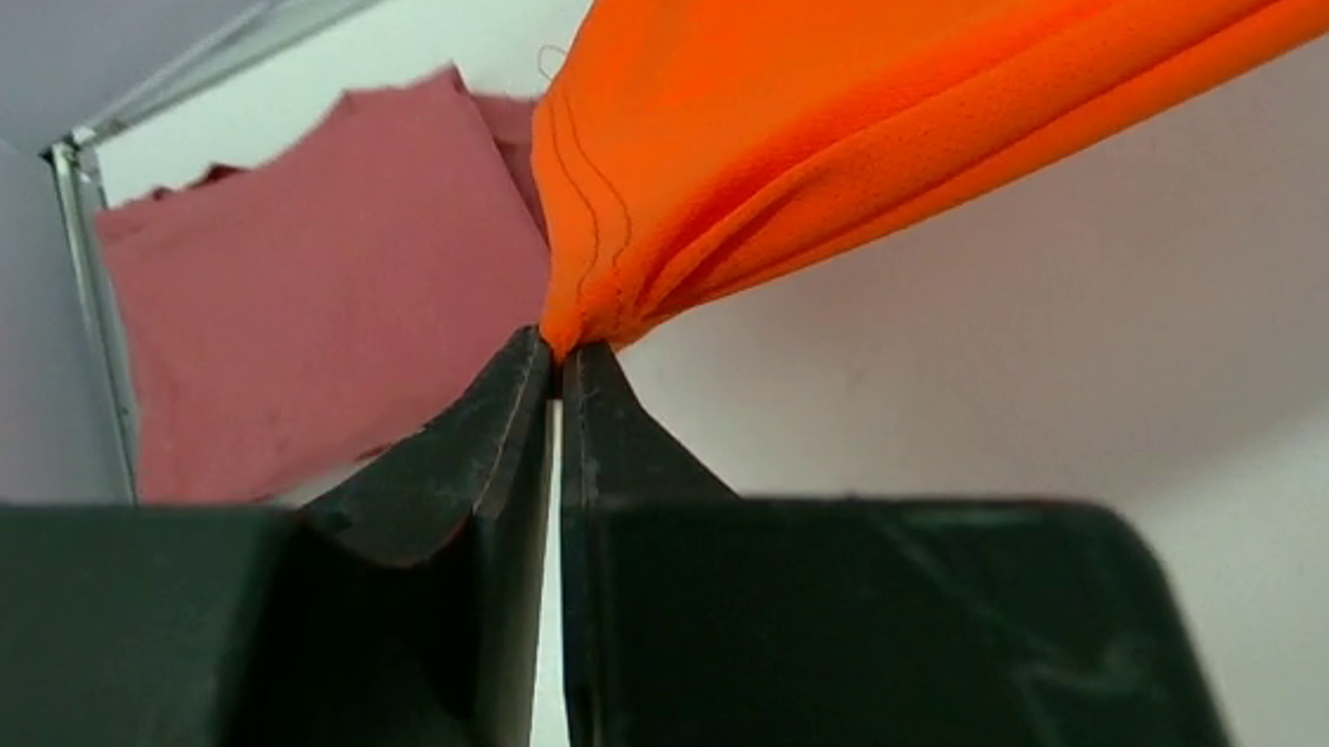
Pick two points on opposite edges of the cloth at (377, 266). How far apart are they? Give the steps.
Physical span ≈ 26.8 cm
Edge pixels: (136, 383), (521, 197)
Span in pixels = √((521 - 136)² + (383 - 197)²) = 428 px
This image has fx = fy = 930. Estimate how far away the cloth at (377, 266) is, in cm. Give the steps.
Distance from the camera = focal length · physical span / span in pixels = 930 · 26.8 / 428 = 58.2 cm
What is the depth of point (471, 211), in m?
0.534
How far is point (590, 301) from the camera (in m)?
0.148
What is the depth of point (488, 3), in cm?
66.4
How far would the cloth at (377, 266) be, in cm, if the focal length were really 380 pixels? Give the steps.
Distance from the camera = focal length · physical span / span in pixels = 380 · 26.8 / 428 = 23.8 cm
